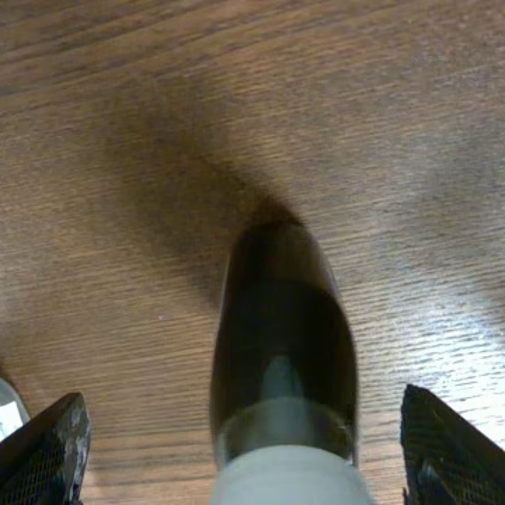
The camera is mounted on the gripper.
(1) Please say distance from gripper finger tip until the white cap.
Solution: 1.0 inches
